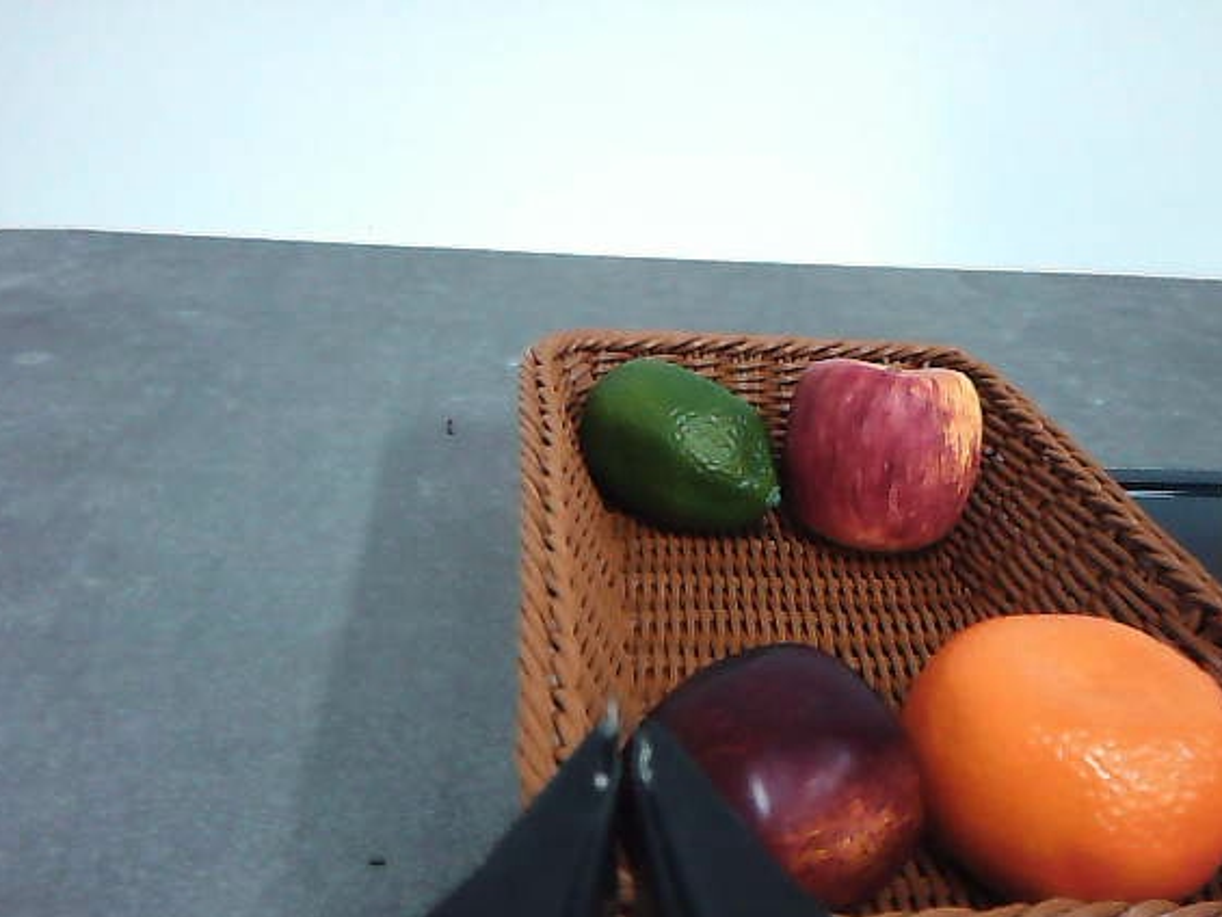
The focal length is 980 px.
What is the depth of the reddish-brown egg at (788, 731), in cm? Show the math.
Actual size ~ 5.7 cm
Endpoints: (725, 659), (902, 862)
Size in pixels = sqrt((902 - 725)**2 + (862 - 659)**2) = 269 px
Distance = focal length * actual size / size in pixels = 980 * 5.7 / 269 = 20.8 cm
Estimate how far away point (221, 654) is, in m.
0.32
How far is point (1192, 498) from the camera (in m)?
0.46
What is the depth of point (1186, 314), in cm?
70.9
